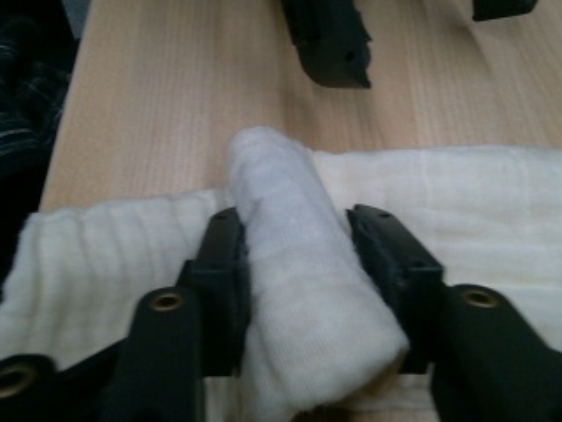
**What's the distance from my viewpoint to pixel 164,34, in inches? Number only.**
6.1

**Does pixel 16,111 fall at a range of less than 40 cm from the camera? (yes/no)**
yes

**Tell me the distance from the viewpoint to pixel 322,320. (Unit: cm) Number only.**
6.5

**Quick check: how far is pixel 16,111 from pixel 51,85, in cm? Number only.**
7.8

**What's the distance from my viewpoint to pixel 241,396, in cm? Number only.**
7.2

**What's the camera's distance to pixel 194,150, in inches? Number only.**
5.1

